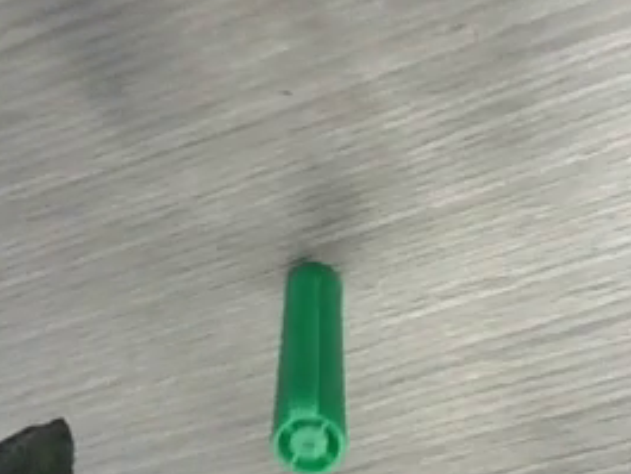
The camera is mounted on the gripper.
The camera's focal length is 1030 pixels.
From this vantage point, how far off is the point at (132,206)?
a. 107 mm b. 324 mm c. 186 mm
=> c. 186 mm
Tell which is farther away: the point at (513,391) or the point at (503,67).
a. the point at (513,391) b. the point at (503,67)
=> a. the point at (513,391)
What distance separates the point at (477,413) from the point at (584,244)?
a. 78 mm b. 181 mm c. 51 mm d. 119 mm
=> c. 51 mm
